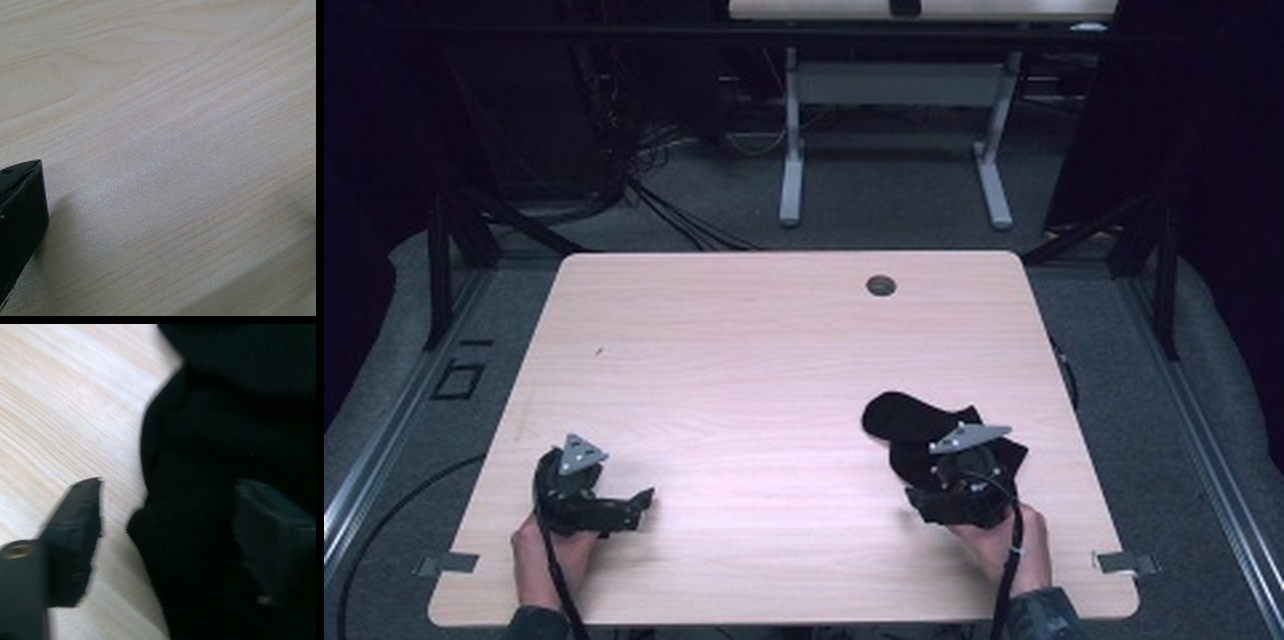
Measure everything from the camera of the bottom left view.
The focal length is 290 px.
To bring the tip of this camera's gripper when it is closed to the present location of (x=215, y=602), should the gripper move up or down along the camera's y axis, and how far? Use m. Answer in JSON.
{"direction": "down", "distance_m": 0.035}

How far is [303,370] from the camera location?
0.476ft

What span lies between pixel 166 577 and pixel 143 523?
0.023 metres

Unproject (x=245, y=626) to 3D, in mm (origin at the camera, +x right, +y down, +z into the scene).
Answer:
(29, 48, 96)

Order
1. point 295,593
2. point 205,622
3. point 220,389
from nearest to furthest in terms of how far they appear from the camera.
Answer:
point 295,593, point 205,622, point 220,389

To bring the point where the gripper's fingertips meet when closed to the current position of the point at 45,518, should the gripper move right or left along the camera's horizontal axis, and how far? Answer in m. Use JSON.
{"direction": "left", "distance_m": 0.053}

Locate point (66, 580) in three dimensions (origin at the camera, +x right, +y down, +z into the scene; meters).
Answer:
(-0.022, 0.024, 0.068)

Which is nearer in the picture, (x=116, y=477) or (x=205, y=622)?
(x=205, y=622)

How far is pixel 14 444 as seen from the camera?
5.39 inches

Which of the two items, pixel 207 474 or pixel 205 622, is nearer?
pixel 205 622

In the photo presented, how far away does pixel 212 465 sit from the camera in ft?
0.398

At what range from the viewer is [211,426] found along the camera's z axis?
127mm

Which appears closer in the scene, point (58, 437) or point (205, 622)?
point (205, 622)

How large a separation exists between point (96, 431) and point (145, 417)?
0.025 metres

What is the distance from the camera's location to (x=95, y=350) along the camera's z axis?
0.156 metres

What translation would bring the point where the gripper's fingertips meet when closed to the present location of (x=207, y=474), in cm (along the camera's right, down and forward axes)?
(1.7, -0.9, 0.7)

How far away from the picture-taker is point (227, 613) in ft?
0.319

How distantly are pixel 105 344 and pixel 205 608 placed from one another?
142mm

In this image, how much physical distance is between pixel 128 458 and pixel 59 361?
0.230 ft

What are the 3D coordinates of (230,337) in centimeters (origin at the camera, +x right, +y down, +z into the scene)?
(3.9, -7.8, 15.7)

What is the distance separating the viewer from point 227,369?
0.144 meters

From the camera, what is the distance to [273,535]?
0.074 meters

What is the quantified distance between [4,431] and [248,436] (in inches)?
4.58

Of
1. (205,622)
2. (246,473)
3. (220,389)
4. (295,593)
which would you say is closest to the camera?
(295,593)

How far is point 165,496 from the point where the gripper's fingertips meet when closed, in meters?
0.001

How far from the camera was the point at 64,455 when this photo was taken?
13.6cm
